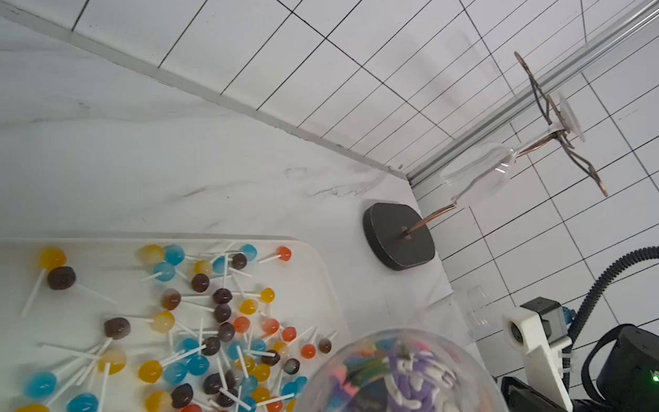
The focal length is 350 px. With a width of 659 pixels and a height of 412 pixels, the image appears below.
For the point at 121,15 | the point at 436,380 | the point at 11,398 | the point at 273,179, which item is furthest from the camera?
the point at 273,179

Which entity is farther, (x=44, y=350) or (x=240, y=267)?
(x=240, y=267)

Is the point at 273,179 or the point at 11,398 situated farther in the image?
the point at 273,179

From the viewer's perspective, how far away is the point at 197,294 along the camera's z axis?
325 millimetres

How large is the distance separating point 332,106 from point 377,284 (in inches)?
11.05

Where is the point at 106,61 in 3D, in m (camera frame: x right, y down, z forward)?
(-0.207, -0.129, 0.398)

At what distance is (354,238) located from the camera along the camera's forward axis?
22.03 inches

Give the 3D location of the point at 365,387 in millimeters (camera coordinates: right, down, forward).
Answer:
(9, 38, 77)

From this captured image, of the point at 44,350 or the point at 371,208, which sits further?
the point at 371,208

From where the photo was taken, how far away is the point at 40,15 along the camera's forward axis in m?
0.387

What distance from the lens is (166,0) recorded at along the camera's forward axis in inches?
15.75

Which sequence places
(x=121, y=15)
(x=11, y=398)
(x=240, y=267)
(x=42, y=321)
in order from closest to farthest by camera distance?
(x=11, y=398) < (x=42, y=321) < (x=240, y=267) < (x=121, y=15)

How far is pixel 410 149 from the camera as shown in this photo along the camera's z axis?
777 mm

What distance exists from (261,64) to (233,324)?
314 mm

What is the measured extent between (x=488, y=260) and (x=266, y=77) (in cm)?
57.5

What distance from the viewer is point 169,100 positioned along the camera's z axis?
428 mm

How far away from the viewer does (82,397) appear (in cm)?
24.0

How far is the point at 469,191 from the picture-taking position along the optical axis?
48.0cm

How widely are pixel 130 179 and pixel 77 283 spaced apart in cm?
10.2

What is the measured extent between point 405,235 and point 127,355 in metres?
0.463

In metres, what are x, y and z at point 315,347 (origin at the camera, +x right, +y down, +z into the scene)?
(-0.012, 0.144, 0.383)

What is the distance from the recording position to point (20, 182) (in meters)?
0.290

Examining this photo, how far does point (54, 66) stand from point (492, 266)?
0.748m
